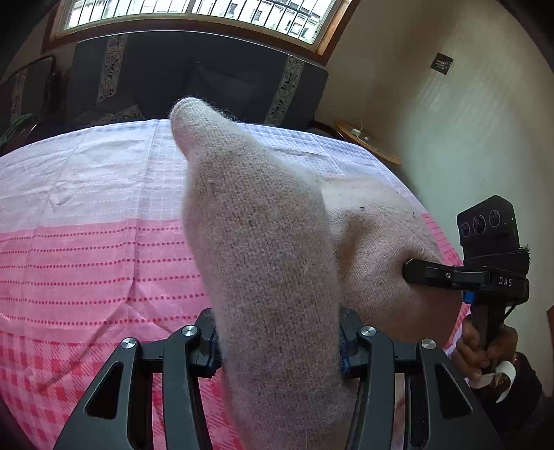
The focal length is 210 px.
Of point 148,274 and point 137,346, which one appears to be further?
point 148,274

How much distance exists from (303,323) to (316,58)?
1642mm

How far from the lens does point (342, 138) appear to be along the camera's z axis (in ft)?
3.579

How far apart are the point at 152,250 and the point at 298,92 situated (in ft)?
4.216

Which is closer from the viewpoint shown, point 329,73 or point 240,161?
point 240,161

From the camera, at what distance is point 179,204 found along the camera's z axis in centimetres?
24.1

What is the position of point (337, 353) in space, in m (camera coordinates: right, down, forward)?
(0.026, 0.052, 0.079)

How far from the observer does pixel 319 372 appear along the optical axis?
7.3 centimetres

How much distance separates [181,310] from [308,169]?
35.0 cm

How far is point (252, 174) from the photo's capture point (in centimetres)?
9.3

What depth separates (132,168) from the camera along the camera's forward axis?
0.247m

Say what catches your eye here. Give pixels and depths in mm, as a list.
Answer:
- small round wooden table (367, 142): 1166 mm
- dark sofa (194, 83): 796 mm

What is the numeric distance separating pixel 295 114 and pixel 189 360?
1.396m

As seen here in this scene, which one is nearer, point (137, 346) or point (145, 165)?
point (137, 346)

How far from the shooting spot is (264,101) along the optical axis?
1.056 meters

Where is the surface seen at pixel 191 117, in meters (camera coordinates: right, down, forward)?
(-0.054, -0.073, 0.110)

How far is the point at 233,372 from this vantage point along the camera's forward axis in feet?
0.245

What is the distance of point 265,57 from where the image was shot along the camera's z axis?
2.851 feet
